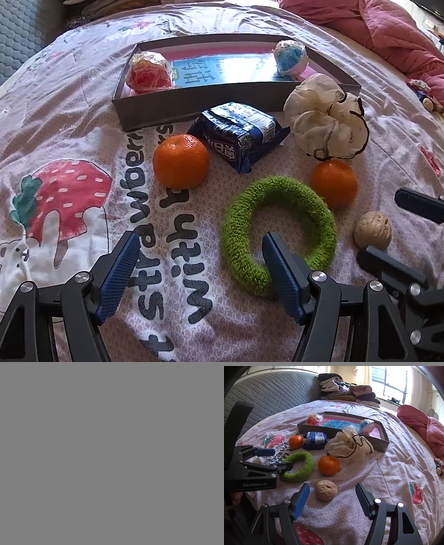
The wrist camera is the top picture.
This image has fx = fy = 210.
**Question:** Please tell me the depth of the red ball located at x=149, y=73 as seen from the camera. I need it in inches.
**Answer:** 7.6 in

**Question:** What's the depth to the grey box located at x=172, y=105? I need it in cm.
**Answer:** 19.0 cm

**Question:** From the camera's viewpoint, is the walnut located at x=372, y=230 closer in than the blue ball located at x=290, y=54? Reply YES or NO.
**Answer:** YES

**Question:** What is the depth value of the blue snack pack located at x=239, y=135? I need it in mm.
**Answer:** 144 mm

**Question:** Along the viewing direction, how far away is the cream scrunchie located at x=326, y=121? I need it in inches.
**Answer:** 6.0 in

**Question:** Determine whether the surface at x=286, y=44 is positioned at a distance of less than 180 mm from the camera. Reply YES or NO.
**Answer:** NO

